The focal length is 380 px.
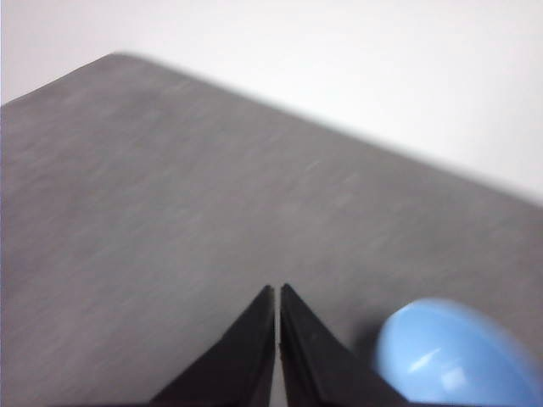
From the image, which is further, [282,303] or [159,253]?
[159,253]

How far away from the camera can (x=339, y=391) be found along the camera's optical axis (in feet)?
0.226

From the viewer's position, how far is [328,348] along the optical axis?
0.274 ft

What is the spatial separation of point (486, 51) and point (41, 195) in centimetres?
67.9

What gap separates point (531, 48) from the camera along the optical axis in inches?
24.97

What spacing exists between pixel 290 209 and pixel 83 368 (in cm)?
27.2

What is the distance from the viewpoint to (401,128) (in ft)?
2.406

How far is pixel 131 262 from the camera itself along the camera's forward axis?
0.308 meters

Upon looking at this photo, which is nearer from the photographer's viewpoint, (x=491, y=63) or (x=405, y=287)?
(x=405, y=287)

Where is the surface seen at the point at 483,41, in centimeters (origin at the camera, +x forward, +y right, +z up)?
(63.7, 33.8, 26.7)

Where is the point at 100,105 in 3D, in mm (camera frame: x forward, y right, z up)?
(506, -232, 129)

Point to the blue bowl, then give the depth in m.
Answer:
[454,357], 0.320 m

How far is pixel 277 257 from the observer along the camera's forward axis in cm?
37.2

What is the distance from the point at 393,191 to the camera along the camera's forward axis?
59.0 centimetres

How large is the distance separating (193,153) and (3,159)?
0.643ft

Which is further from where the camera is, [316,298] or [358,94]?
[358,94]

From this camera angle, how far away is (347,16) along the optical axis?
2.084 feet

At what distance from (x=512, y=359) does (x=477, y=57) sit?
20.70 inches
